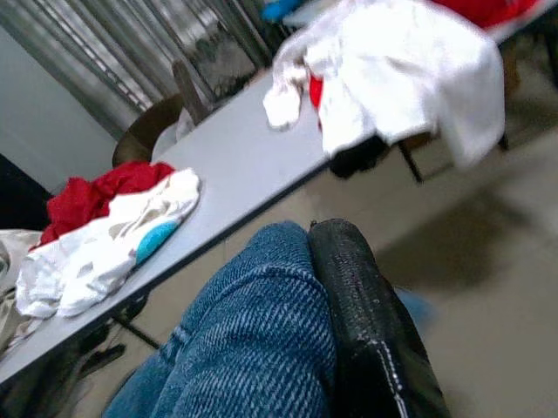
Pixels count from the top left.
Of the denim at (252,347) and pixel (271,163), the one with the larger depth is pixel (271,163).
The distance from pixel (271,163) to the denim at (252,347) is 49.2 cm.
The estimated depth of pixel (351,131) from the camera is 44.2 cm.
